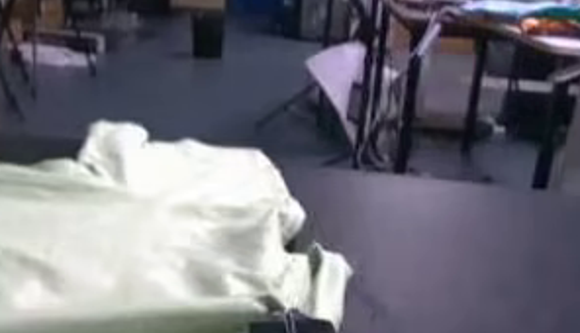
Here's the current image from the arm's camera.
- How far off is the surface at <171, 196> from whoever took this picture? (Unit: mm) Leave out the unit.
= 460
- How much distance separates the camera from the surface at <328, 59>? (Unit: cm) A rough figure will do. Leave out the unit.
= 330
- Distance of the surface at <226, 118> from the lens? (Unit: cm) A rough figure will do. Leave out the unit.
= 360
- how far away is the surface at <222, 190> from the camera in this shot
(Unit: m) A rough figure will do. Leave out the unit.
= 0.48
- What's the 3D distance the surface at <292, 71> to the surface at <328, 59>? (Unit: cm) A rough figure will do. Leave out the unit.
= 165
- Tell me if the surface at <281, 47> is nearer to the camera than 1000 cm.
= yes
